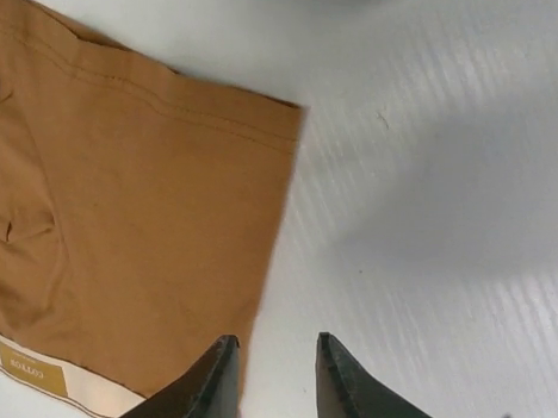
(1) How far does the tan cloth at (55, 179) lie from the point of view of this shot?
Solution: 248 millimetres
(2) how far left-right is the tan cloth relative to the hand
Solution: 107 millimetres left
